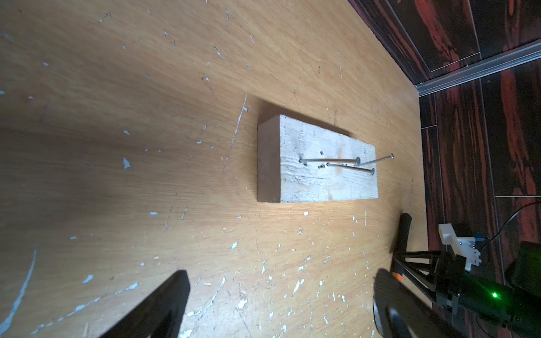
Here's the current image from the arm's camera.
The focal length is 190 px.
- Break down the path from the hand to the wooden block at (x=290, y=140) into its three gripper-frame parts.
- 1.4 centimeters right, 2.9 centimeters up and 11.5 centimeters forward from the fingertips.
